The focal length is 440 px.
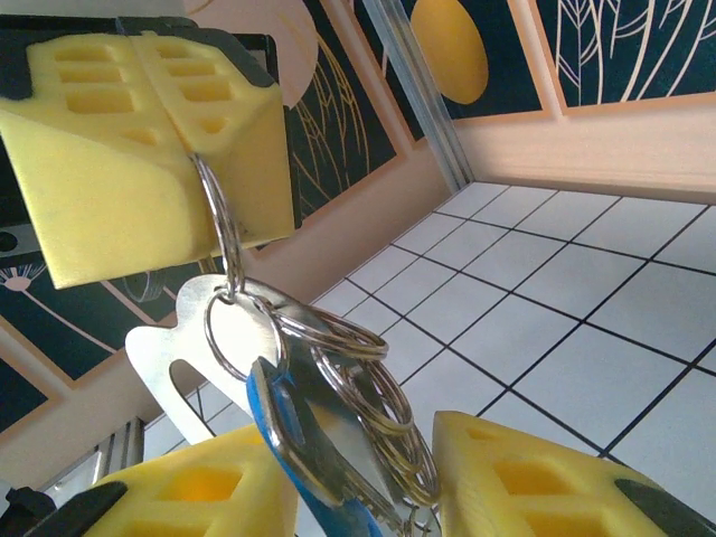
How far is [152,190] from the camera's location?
7.0 centimetres

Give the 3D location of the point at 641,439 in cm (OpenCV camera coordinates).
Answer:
(20.3, 11.8, 31.2)

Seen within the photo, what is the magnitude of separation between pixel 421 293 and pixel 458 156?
349mm

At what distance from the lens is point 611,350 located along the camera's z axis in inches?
15.06

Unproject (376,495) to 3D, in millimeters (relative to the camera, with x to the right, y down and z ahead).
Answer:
(3, 41, 80)

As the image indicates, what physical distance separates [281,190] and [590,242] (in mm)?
513

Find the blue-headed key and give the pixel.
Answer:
(293, 449)

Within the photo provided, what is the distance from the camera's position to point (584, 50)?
50.3cm

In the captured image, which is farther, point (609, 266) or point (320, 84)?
point (320, 84)

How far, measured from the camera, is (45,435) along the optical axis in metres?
0.69

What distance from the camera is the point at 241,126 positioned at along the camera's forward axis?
8.0cm

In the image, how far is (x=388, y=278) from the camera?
0.69 meters

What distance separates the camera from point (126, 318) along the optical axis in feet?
2.27

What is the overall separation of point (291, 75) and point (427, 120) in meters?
0.26

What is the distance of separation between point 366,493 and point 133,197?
65 mm

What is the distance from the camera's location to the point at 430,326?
53.9 cm

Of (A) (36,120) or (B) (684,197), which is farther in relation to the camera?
(B) (684,197)

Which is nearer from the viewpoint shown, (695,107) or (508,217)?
(695,107)
